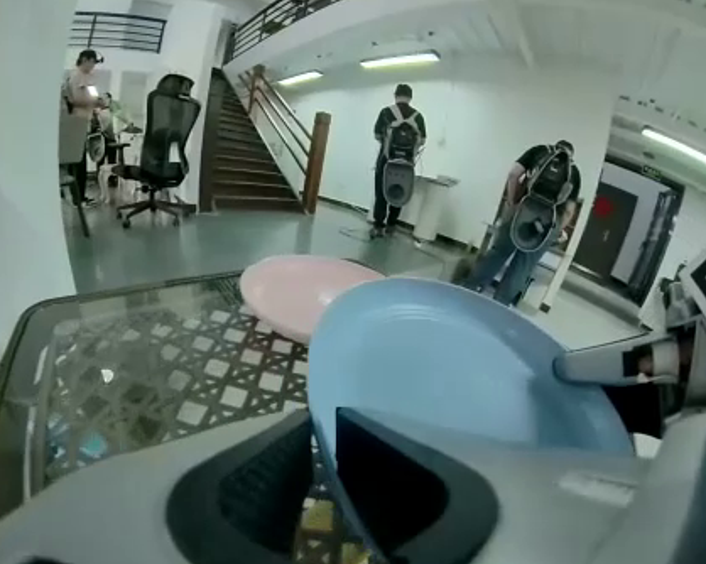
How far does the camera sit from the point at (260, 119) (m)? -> 3.863
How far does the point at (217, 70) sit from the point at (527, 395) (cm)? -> 695.6
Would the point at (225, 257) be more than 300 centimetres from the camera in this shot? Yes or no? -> no
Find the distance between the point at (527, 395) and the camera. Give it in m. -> 0.153
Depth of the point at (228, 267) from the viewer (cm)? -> 127.7
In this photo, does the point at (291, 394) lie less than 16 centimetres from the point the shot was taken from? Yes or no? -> no
